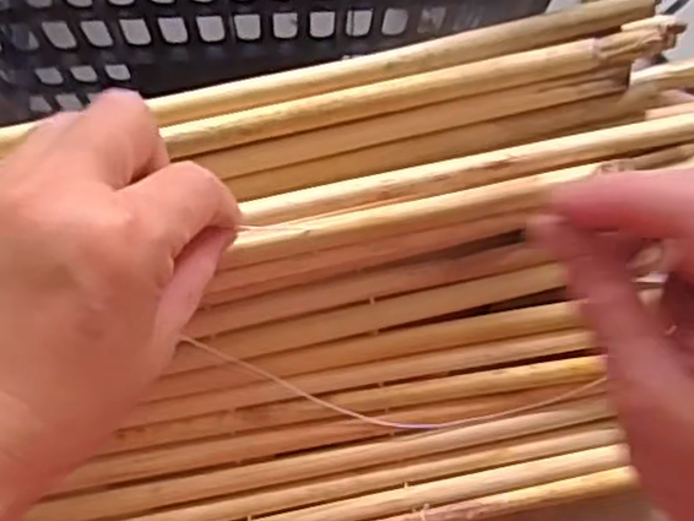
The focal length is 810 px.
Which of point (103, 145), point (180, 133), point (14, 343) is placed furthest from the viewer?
point (180, 133)

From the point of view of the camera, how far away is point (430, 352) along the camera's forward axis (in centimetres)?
35.9

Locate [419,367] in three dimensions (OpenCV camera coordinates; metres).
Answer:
(0.033, 0.049, 0.360)

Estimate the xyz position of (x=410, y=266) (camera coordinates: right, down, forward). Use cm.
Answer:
(2.7, 0.4, 35.0)

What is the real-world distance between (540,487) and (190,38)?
10.66 inches

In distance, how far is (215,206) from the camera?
26.2cm

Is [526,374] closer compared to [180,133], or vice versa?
[180,133]

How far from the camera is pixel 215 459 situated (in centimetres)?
35.5

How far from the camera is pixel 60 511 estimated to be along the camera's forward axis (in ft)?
1.15

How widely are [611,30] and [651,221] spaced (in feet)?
0.51

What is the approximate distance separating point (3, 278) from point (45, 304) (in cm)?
1.4

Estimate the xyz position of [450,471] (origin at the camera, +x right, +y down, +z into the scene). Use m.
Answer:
(0.048, 0.099, 0.368)

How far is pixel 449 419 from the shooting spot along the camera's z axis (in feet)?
1.19

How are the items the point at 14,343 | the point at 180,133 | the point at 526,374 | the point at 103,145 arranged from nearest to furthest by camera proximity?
the point at 14,343, the point at 103,145, the point at 180,133, the point at 526,374

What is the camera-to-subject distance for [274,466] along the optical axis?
359mm

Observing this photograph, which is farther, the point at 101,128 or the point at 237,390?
the point at 237,390

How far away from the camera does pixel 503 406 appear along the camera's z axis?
361 mm

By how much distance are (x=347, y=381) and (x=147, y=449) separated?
93 millimetres

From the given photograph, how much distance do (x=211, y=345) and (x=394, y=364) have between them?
8.1 cm

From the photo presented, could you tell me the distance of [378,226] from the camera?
328 mm

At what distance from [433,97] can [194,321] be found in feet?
0.44

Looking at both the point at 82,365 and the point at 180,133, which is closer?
the point at 82,365

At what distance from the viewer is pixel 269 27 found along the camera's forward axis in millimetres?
414
